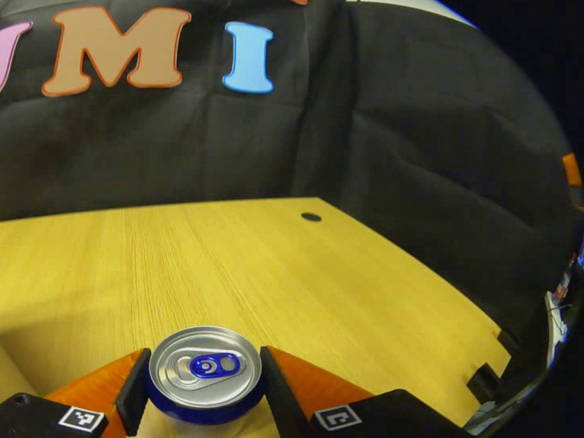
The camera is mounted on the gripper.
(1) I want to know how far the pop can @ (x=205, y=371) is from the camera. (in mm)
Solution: 100mm
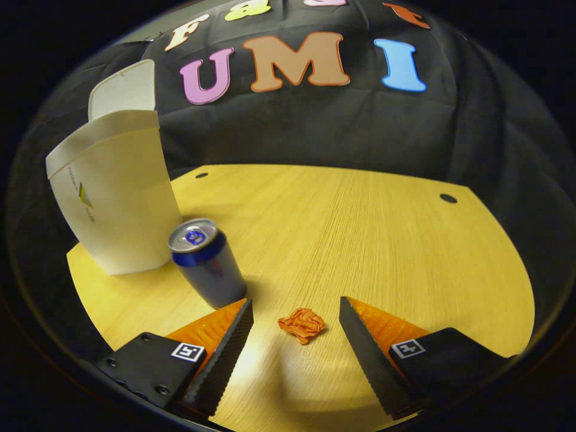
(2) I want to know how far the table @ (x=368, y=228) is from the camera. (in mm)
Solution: 330mm
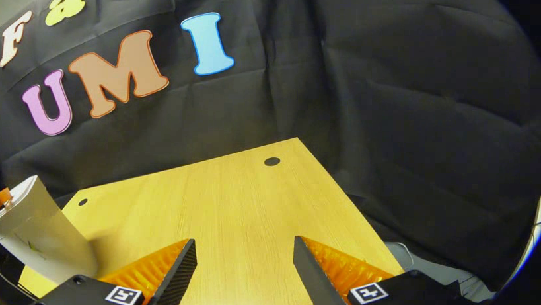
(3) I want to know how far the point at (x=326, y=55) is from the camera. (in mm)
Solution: 943mm
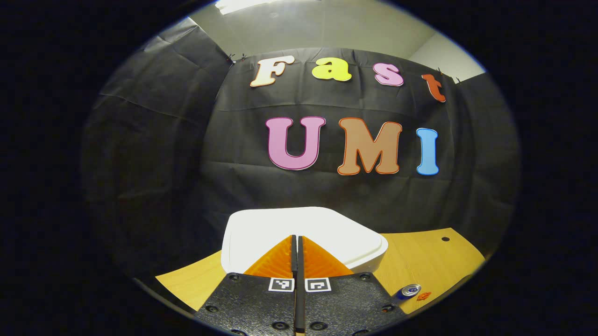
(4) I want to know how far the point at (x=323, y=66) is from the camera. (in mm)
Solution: 654mm
